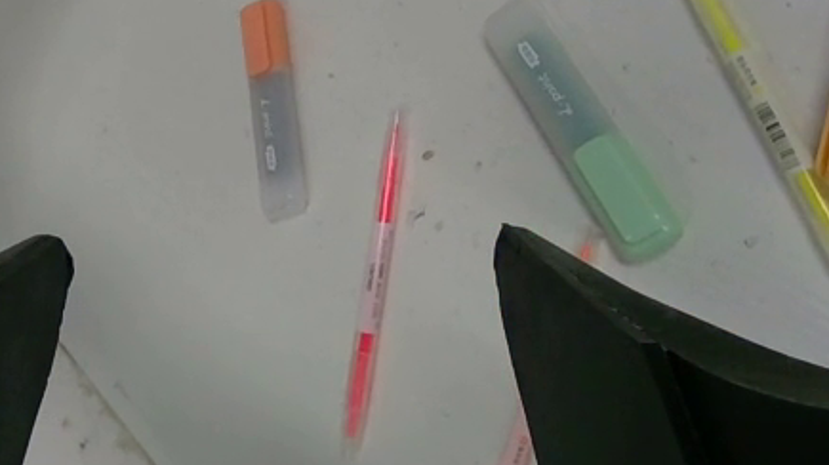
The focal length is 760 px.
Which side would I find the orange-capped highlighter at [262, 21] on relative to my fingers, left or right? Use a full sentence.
Compared with the jaws, the orange-capped highlighter at [262, 21] is off to the left.

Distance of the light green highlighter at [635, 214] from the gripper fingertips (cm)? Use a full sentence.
The distance from the fingertips to the light green highlighter at [635, 214] is 17.0 centimeters.

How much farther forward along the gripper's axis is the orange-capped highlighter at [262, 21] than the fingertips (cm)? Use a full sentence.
Along the gripper's pointing direction, the orange-capped highlighter at [262, 21] lies ahead of the fingertips by 22.4 centimeters.

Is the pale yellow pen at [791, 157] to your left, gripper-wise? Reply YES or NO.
NO

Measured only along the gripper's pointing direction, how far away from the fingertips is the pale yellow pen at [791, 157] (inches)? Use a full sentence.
Looking down the gripper's axis, the fingertips are behind the pale yellow pen at [791, 157] by 3.0 inches.

